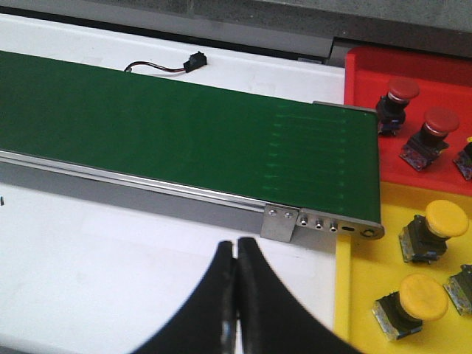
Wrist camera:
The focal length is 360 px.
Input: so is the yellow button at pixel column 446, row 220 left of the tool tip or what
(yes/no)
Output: No.
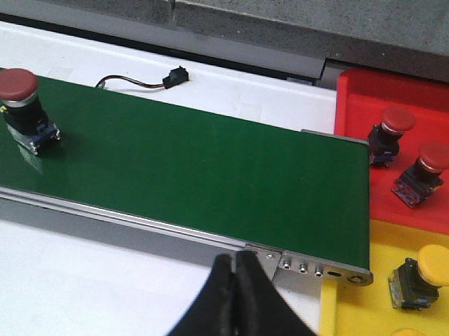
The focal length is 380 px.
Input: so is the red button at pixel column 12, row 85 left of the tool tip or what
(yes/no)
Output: Yes.
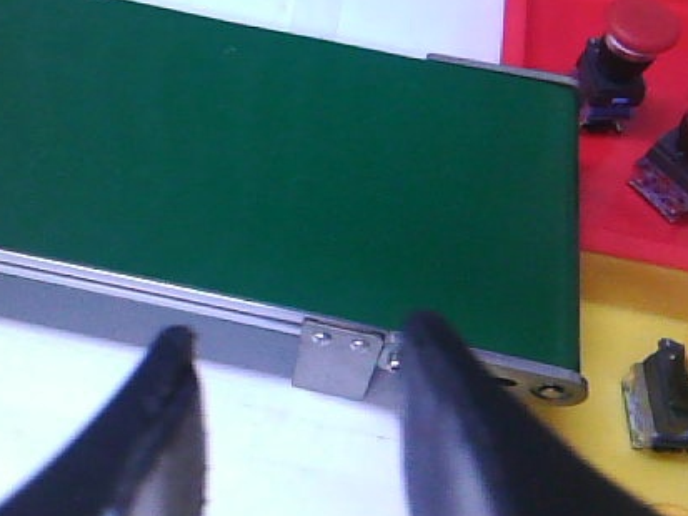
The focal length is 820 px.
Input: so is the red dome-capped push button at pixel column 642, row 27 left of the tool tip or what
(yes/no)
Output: No.
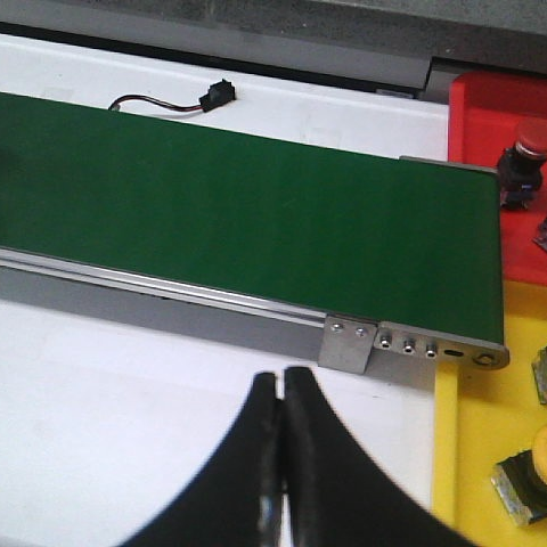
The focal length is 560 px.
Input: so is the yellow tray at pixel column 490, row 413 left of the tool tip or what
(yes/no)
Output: No.
